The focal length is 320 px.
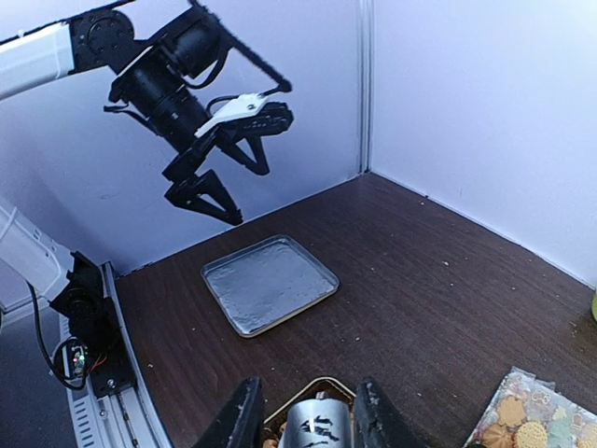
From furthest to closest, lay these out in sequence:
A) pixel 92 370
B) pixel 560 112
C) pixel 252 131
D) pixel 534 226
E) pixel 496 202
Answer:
pixel 496 202 > pixel 534 226 > pixel 560 112 > pixel 92 370 > pixel 252 131

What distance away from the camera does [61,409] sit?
304 millimetres

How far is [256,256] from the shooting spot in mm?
589

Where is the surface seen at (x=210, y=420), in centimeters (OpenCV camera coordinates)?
(-11.4, 24.5, 32.6)

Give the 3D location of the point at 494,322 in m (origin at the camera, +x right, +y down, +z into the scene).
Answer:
(0.301, 0.158, 0.418)

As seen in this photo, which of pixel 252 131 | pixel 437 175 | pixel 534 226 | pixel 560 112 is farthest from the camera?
pixel 437 175

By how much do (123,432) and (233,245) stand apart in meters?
0.40

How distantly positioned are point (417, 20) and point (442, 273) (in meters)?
0.56

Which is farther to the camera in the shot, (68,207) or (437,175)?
(437,175)

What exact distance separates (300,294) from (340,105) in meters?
0.51

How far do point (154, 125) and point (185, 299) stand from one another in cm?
31.0

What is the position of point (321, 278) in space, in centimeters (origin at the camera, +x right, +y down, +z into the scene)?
(3.1, 9.6, 53.0)

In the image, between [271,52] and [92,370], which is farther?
[271,52]

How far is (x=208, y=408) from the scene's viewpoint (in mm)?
340

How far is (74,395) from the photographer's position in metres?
0.33

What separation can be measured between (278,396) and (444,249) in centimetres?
41.1

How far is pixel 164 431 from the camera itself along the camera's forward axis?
1.008ft

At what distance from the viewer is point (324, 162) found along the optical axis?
2.701ft

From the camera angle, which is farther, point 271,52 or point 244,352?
point 271,52

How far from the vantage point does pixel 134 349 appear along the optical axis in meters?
0.41

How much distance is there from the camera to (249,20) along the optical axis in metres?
0.54

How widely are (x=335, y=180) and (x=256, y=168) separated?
0.49m

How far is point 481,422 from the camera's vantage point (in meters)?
0.28
